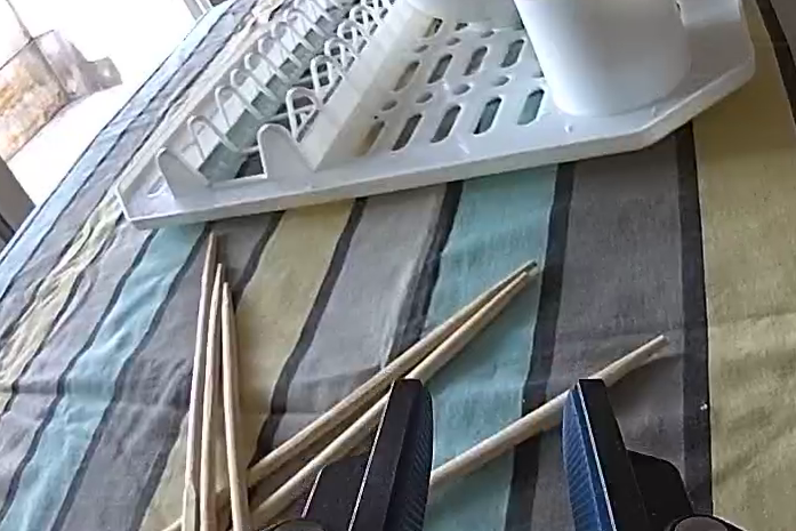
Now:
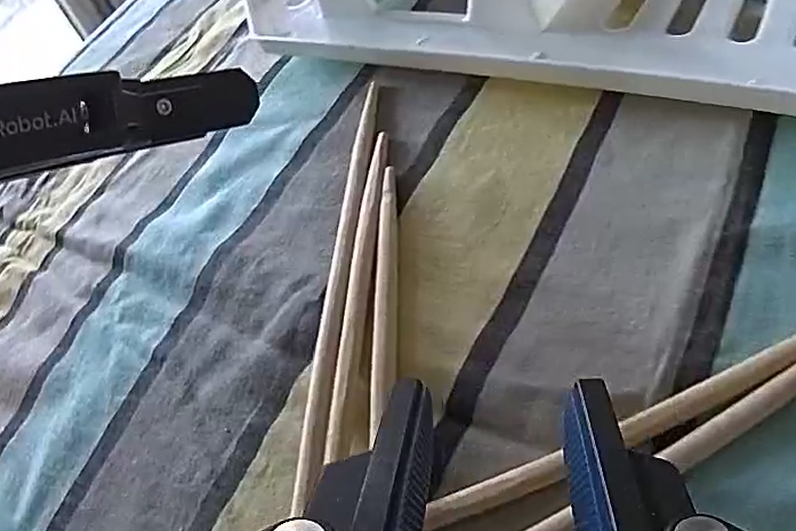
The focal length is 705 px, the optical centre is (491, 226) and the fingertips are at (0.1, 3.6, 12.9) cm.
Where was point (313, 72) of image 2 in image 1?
[174, 236]
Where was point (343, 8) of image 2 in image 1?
[185, 188]
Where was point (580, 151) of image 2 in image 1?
[341, 240]
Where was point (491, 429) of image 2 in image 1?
[297, 411]
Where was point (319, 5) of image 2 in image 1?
[169, 190]
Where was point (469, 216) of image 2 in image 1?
[276, 299]
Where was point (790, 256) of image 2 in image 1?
[467, 264]
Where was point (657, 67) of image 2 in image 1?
[381, 174]
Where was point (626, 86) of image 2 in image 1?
[361, 192]
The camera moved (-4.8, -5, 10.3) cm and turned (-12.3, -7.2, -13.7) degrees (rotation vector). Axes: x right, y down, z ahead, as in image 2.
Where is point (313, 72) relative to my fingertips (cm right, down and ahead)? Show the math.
In image 1: (174, 236)
Lens distortion: significant, but it mostly cancels in the depth
Corrected for the turn = (174, 236) rotated by (12.3, 7.2, 13.7) degrees = (291, 22)
Disparity in y = 22 - 72 = -50 px
Pixels from centre = 22 - 226 = -204 px
Depth = (focal length × move down - pixels from centre × move ahead) / disparity = (705 × (-5) - (-204) × 10.3) / (-50) = (-3525 - (-2101.2)) / (-50) = -1423.8 / (-50) = 28.5 cm
Right of the camera ≈ -7.5 cm
Down from the camera ≈ -6.4 cm
Offset = (right, down, depth) - fingertips = (-7.5, -6.4, 28.5) - (0.1, 3.6, 12.9) = (-7.6, -10.0, 15.6) cm
If I closed now, would that point be between the fingertips? no
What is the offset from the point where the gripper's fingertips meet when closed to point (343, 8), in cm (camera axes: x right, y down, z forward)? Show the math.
In image 1: (185, 188)
Lens distortion: too large to triangulate
Depth by eye ≈ 28.5 cm
Right of the camera ≈ -6.3 cm
Down from the camera ≈ -9.3 cm
Offset = (right, down, depth) - fingertips = (-6.3, -9.3, 28.5) - (0.1, 3.6, 12.9) = (-6.4, -12.9, 15.6) cm
If I closed now, would that point be between the fingertips? no
